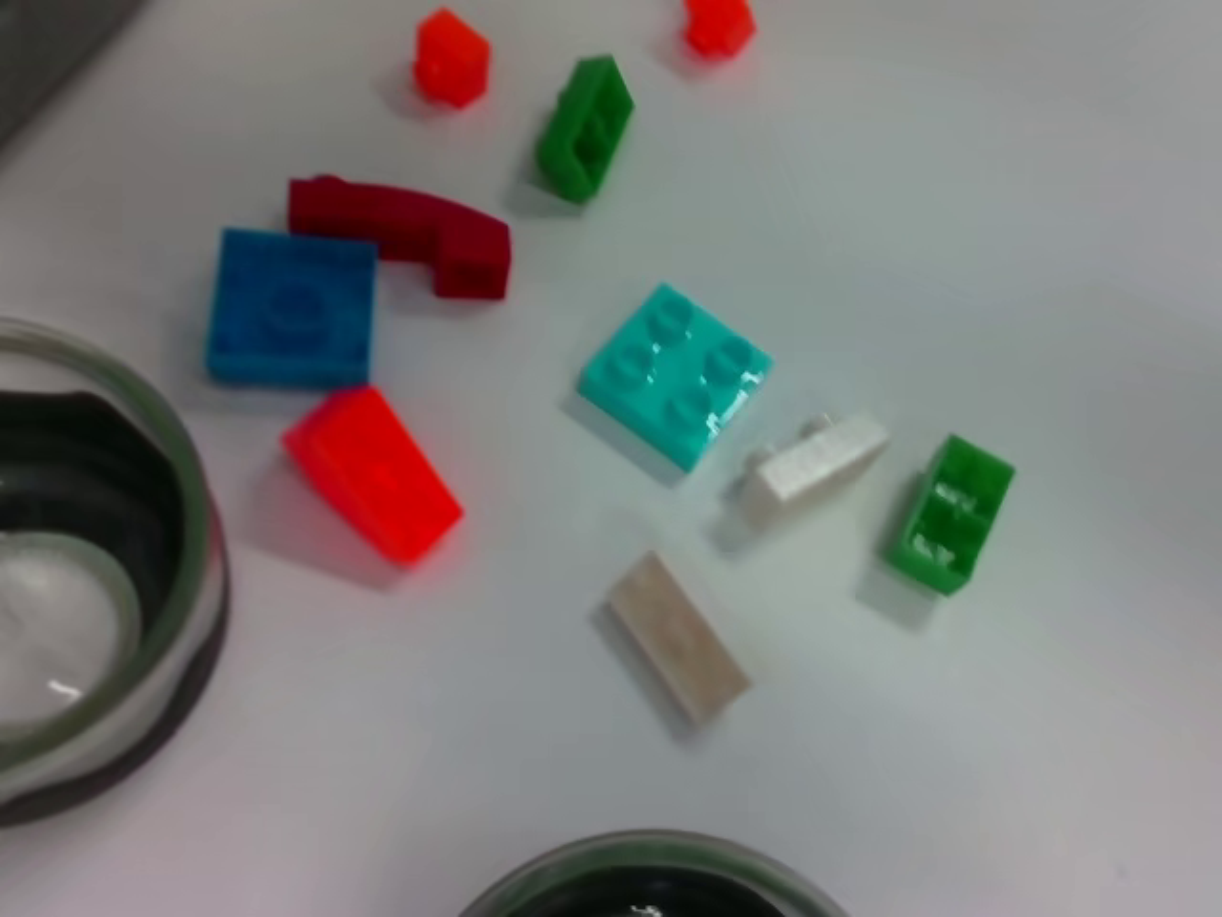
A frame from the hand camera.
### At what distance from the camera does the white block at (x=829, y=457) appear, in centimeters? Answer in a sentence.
From the lens, the white block at (x=829, y=457) is about 24.6 centimeters away.

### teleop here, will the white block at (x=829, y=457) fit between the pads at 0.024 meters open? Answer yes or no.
yes

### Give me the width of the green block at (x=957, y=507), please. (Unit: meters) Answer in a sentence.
The breadth of the green block at (x=957, y=507) is about 0.016 meters.

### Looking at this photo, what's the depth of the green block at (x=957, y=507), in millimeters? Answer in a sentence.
From the lens, the green block at (x=957, y=507) is about 250 millimeters away.

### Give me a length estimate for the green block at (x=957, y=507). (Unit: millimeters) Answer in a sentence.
The longest side of the green block at (x=957, y=507) is approximately 33 millimeters.

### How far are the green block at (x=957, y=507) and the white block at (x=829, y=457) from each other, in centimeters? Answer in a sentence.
The estimated distance from the white block at (x=829, y=457) to the green block at (x=957, y=507) is 3.0 centimeters.

